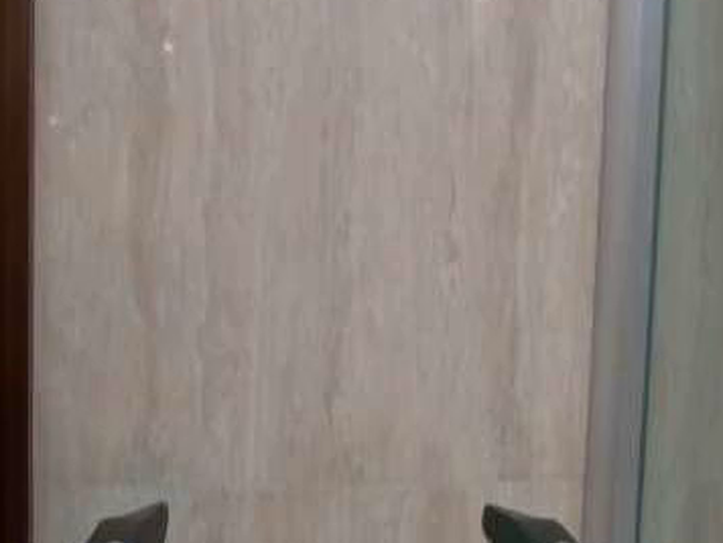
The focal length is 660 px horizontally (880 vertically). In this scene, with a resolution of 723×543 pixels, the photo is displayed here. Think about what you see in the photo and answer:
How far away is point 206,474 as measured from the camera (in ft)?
1.817

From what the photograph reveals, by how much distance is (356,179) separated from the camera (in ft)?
1.911

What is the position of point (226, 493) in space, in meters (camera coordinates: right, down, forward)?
(-0.117, 0.143, 0.559)

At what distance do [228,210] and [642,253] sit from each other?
0.364 meters

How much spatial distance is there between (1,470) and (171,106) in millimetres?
257

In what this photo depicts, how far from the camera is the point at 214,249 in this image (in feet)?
1.806

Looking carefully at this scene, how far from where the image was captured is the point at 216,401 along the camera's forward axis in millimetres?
554

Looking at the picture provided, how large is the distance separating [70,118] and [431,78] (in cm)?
30.9

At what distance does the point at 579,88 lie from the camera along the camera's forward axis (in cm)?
63.7

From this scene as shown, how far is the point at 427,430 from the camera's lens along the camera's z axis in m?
0.606

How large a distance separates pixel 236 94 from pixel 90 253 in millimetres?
156

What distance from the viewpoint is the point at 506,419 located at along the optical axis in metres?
0.626

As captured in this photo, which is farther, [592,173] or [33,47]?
[592,173]

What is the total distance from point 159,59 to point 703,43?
17.37 inches

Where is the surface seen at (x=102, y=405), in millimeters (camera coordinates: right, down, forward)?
(-216, 83, 529)

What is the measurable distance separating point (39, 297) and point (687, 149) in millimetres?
538

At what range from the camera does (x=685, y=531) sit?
559 millimetres

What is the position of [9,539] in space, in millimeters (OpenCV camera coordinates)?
(-279, 159, 491)

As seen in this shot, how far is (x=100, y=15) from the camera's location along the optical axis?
521 mm
